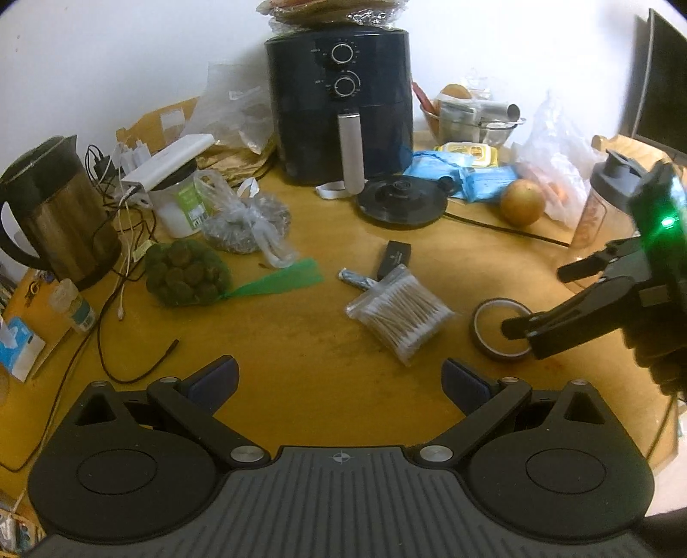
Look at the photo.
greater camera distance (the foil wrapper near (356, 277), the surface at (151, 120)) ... the surface at (151, 120)
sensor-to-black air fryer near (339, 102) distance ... 433 millimetres
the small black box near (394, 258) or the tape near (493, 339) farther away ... the small black box
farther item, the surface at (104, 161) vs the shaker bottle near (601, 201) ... the surface at (104, 161)
